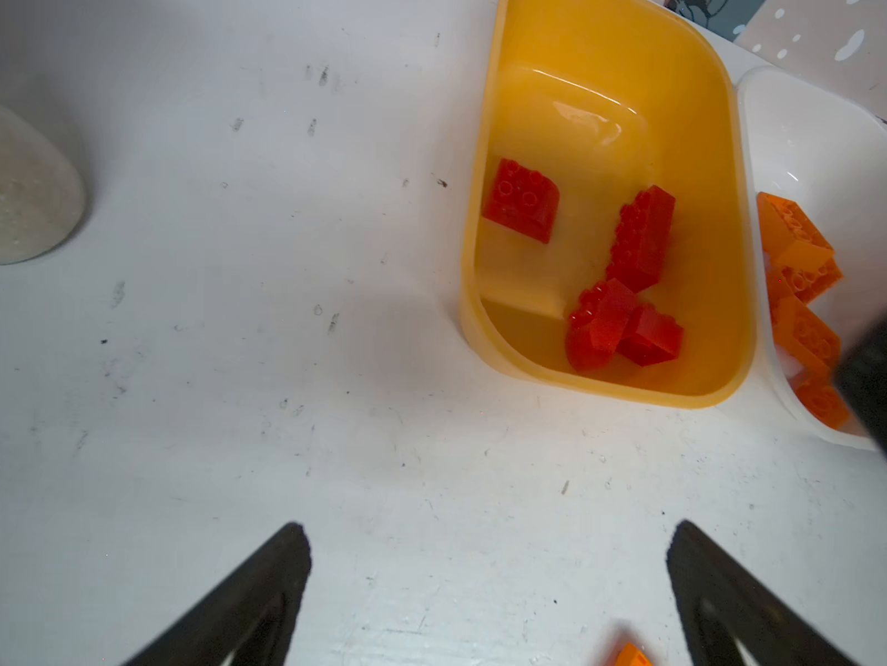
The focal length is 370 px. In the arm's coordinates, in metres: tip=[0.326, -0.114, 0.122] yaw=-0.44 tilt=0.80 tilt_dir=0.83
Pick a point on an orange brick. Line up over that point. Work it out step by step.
Orange brick: pixel (804, 334)
Going straight down, the gripper lands at: (421, 491)
Offset right in the picture ≈ 0.262 m
Offset up in the picture ≈ 0.089 m
Picture right, in the arm's axes = (cos(yaw), sin(yaw)) = (cos(-0.44), sin(-0.44)) = (0.905, -0.426)
Picture up, in the arm's axes = (-sin(yaw), cos(yaw)) = (0.426, 0.905)
Move = offset right × picture right + offset up × picture up = 0.262 × (0.905, -0.426) + 0.089 × (0.426, 0.905) = (0.275, -0.031) m
Goal = tip + move = (0.326, -0.114) + (0.275, -0.031) = (0.601, -0.145) m
Length of the move = √(0.275² + (-0.031)²) = 0.277 m
Lined up already (within 0.02 m)? 0.277 ≥ 0.02, so no
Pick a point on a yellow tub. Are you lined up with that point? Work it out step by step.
Yellow tub: pixel (608, 107)
Going straight down, the gripper lands at: (421, 491)
Offset right in the picture ≈ 0.133 m
Offset up in the picture ≈ 0.257 m
Picture right, in the arm's axes = (cos(yaw), sin(yaw)) = (cos(-0.44), sin(-0.44)) = (0.905, -0.426)
Picture up, in the arm's axes = (-sin(yaw), cos(yaw)) = (0.426, 0.905)
Move = offset right × picture right + offset up × picture up = 0.133 × (0.905, -0.426) + 0.257 × (0.426, 0.905) = (0.230, 0.176) m
Goal = tip + move = (0.326, -0.114) + (0.230, 0.176) = (0.556, 0.062) m
Length of the move = √(0.230² + 0.176²) = 0.290 m
Lined up (within 0.02 m)? 0.290 ≥ 0.02, so no
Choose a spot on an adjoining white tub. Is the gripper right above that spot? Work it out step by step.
Adjoining white tub: pixel (822, 156)
Going straight down, the gripper lands at: (421, 491)
Offset right in the picture ≈ 0.320 m
Offset up in the picture ≈ 0.236 m
Picture right, in the arm's axes = (cos(yaw), sin(yaw)) = (cos(-0.44), sin(-0.44)) = (0.905, -0.426)
Picture up, in the arm's axes = (-sin(yaw), cos(yaw)) = (0.426, 0.905)
Move = offset right × picture right + offset up × picture up = 0.320 × (0.905, -0.426) + 0.236 × (0.426, 0.905) = (0.390, 0.077) m
Goal = tip + move = (0.326, -0.114) + (0.390, 0.077) = (0.716, -0.037) m
Length of the move = √(0.390² + 0.077²) = 0.398 m
Lined up (within 0.02 m)? 0.398 ≥ 0.02, so no
